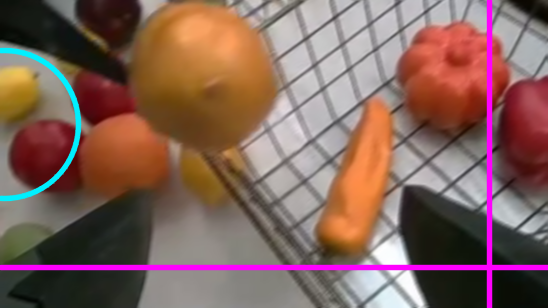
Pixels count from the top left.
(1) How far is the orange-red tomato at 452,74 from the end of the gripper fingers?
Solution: That's about 28.1 cm.
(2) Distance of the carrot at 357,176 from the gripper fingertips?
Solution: Something like 24.4 cm.
